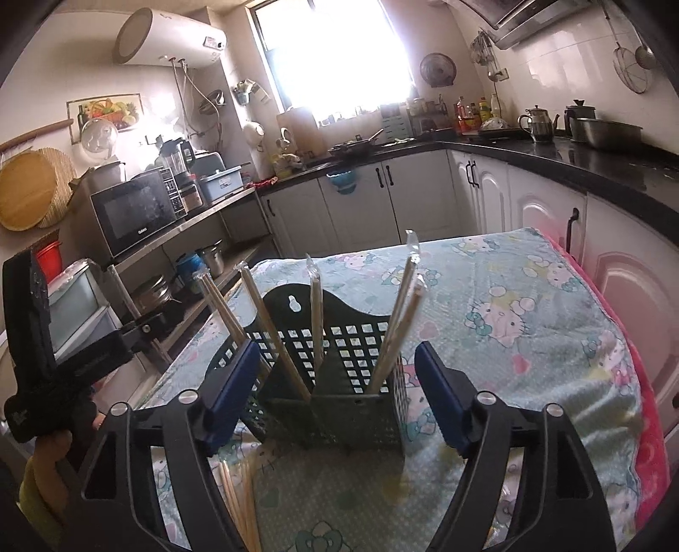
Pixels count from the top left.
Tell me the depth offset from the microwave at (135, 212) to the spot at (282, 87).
1.05 meters
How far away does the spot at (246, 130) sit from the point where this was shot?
1.72 meters
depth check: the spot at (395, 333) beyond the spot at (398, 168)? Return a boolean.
false
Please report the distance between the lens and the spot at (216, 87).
1.49 meters
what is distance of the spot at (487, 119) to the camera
1.24 meters
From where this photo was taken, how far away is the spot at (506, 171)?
0.64 meters
